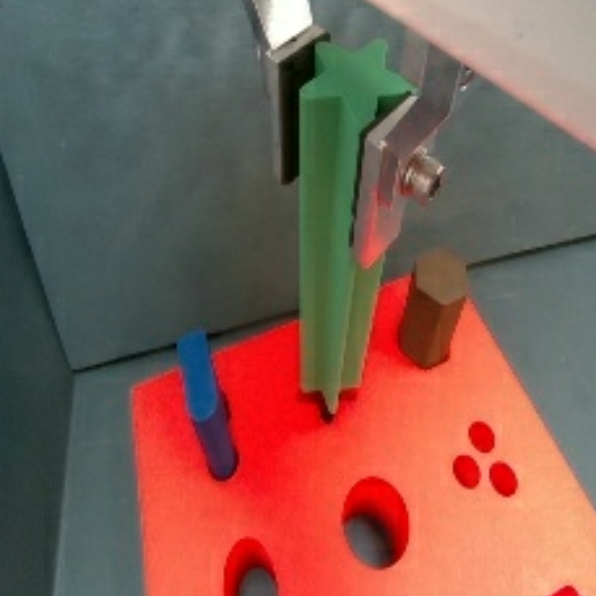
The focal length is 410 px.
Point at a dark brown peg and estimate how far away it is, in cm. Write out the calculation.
Position in the image: (438, 287)
Endpoints: (408, 302), (459, 314)
Size in pixels = sqrt((459 - 408)^2 + (314 - 302)^2) = 52 px
Actual size ≈ 2.9 cm
Depth = focal length * actual size / size in pixels = 410 * 2.9 / 52 = 22.9 cm
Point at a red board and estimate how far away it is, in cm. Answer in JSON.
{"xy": [480, 503], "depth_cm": 22.0}
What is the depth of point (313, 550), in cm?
21.0
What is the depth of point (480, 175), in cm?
35.2
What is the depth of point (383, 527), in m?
0.246
